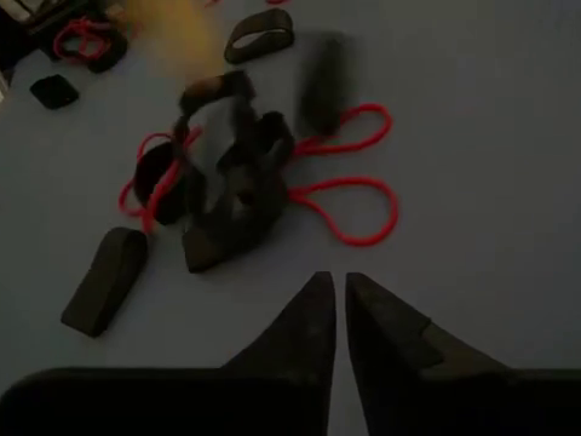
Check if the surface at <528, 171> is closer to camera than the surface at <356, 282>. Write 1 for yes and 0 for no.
0

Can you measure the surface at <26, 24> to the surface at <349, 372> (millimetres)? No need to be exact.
606

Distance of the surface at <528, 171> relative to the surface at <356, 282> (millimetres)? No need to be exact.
107

